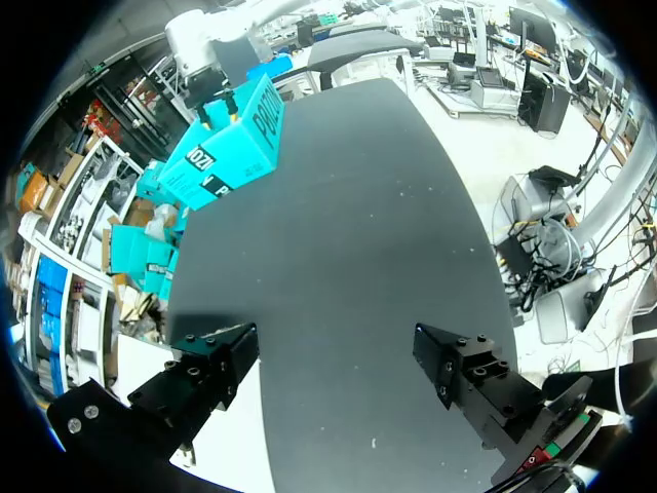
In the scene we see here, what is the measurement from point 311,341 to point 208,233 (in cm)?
36.2

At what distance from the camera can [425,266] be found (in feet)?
0.932

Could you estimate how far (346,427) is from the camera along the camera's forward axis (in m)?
0.221

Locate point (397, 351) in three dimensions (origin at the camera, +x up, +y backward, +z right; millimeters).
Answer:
(-127, -250, 81)

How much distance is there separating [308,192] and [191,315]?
1.181 feet

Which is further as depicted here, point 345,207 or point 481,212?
point 481,212

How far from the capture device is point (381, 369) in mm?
246

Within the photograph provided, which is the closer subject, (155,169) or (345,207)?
(345,207)

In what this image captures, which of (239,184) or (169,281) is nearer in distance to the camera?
(239,184)

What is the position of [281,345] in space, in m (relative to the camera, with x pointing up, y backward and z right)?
(-0.140, -0.299, -0.079)

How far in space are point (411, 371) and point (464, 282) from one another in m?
0.137

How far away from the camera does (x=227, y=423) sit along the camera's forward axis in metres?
0.256

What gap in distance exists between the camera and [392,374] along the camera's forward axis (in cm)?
23.9

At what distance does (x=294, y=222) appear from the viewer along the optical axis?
387 millimetres

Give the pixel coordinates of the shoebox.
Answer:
(235, 143)

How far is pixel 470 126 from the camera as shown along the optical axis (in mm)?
1279

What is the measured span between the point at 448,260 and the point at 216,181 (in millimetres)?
516

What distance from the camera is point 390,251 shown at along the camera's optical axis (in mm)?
309
